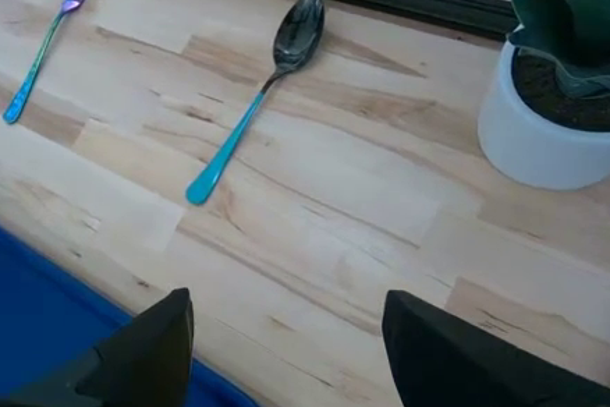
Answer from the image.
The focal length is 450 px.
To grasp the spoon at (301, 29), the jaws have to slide right.
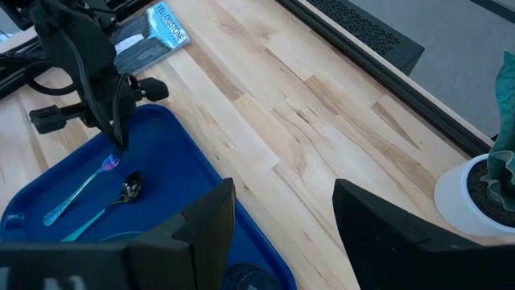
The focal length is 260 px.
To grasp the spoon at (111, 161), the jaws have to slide left.
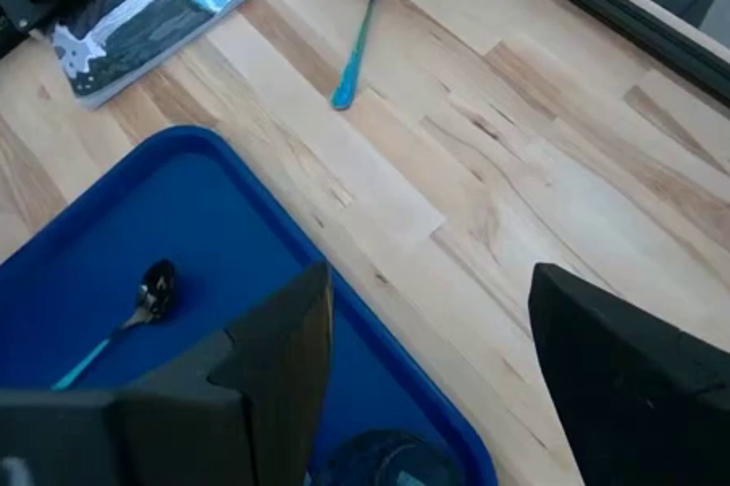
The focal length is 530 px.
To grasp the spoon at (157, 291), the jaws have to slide left.
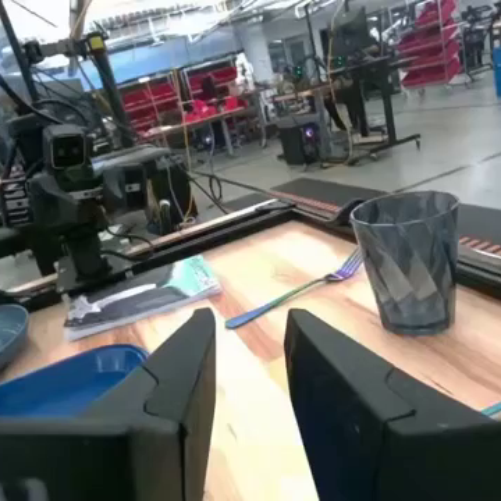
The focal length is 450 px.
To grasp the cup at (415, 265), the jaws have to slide right.
